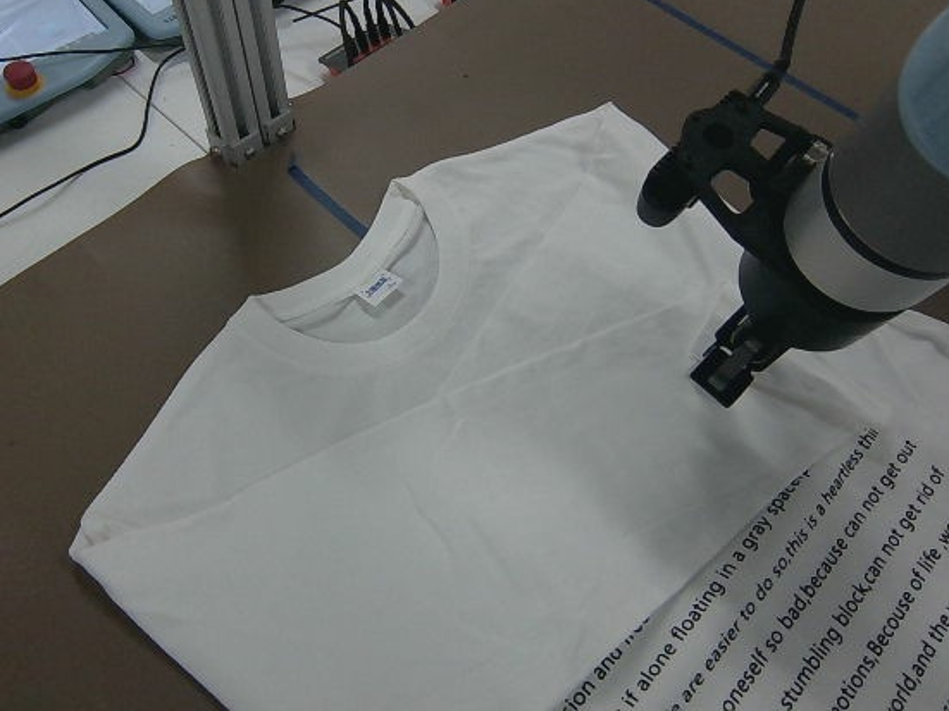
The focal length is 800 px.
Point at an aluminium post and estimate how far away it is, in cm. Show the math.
Pixel: (224, 24)
Edges: (182, 26), (272, 10)
Apparent size = sqrt((272 - 182)^2 + (26 - 10)^2) = 91 px
Real size: about 6.3 cm
Depth = focal length * real size / apparent size = 800 * 6.3 / 91 = 55.4 cm
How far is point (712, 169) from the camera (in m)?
0.387
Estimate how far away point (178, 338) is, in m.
0.560
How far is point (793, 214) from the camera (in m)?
0.367
